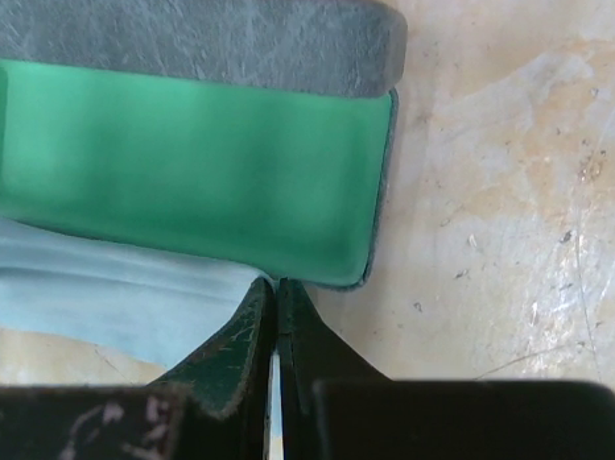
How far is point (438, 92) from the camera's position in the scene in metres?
0.16

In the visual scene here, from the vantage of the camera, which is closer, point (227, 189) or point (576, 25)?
point (576, 25)

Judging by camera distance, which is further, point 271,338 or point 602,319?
point 602,319

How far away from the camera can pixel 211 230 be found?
0.600 feet

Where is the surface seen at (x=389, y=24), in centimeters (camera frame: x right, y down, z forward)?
(1.4, -3.6, 9.0)

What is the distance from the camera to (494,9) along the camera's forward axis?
0.16 meters

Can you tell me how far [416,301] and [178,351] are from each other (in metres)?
0.08

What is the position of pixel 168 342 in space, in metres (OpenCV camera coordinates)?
(-0.047, 0.038, 0.175)

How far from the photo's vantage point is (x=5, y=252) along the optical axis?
0.557 feet

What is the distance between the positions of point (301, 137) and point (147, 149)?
0.06 metres

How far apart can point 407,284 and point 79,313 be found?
0.363 ft

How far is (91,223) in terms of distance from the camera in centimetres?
19.1

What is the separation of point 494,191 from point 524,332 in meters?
0.05

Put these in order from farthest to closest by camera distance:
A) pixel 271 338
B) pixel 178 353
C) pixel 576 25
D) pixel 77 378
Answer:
1. pixel 77 378
2. pixel 178 353
3. pixel 576 25
4. pixel 271 338

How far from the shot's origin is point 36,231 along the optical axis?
0.17 m

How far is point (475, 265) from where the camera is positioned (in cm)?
16.7

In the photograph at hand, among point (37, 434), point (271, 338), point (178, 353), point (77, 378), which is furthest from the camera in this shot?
point (77, 378)

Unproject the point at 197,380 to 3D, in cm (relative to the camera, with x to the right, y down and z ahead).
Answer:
(-1.7, 2.3, 7.9)

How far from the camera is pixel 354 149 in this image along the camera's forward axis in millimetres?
169

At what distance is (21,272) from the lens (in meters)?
0.17

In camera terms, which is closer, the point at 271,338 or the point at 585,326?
the point at 271,338

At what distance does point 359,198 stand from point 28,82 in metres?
0.13

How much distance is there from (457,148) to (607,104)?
0.04 metres
